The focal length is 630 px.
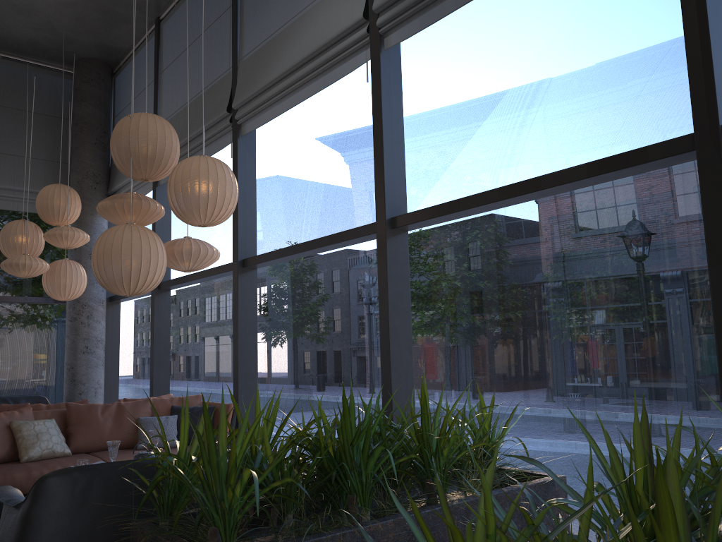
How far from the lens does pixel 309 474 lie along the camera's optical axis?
2.34 m

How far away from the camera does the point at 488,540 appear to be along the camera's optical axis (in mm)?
1184

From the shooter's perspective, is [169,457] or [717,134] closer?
[169,457]

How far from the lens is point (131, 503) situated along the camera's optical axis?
2.51 m

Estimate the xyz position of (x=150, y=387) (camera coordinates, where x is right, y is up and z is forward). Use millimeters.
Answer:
(-2431, -1340, 7223)

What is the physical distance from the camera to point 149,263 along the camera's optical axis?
3.98 m

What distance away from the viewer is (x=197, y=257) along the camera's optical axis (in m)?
4.42

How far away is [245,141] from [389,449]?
4.01 m

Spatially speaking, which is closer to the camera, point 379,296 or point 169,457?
point 169,457

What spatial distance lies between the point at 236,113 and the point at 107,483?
4.12 meters

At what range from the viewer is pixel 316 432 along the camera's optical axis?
8.10 ft

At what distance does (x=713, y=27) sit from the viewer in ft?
8.62

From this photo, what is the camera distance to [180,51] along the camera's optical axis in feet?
23.6

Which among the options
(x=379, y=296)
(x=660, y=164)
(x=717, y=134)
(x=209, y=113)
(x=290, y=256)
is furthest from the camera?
(x=209, y=113)

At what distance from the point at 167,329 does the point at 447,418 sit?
5409mm

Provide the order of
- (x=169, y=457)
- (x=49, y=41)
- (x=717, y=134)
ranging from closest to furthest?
(x=169, y=457) → (x=717, y=134) → (x=49, y=41)

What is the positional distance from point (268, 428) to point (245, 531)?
0.41 metres

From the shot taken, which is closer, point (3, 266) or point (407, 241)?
point (407, 241)

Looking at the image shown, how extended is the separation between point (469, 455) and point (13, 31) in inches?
319

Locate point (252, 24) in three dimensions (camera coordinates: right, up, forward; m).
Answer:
(-1.01, 2.29, 5.82)

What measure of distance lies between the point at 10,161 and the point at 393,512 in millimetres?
7940

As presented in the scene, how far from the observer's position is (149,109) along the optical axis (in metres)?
7.84

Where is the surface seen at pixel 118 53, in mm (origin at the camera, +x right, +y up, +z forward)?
(-3353, 3011, 8655)
